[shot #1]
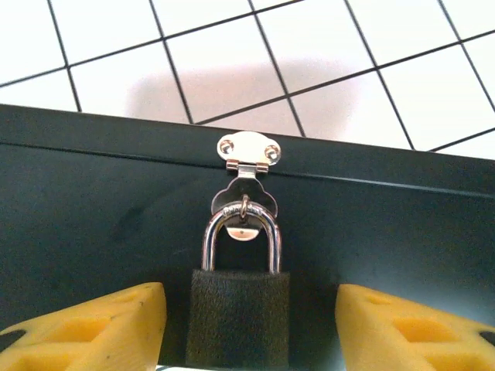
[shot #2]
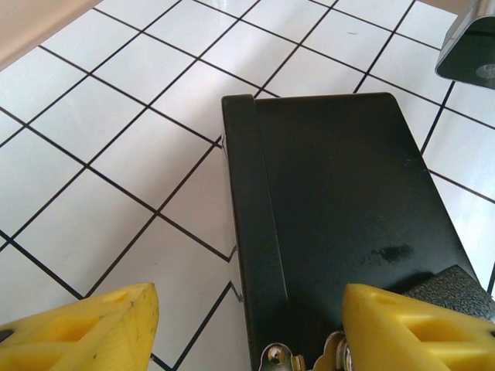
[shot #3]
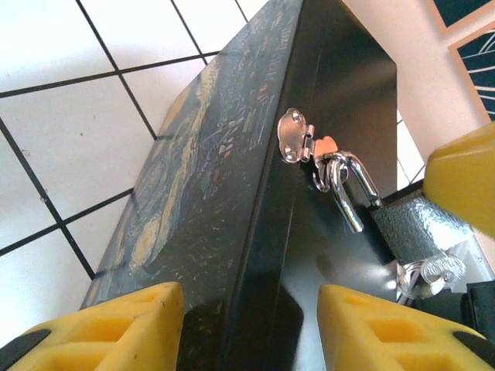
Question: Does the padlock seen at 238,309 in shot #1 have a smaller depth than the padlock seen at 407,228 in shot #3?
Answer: Yes.

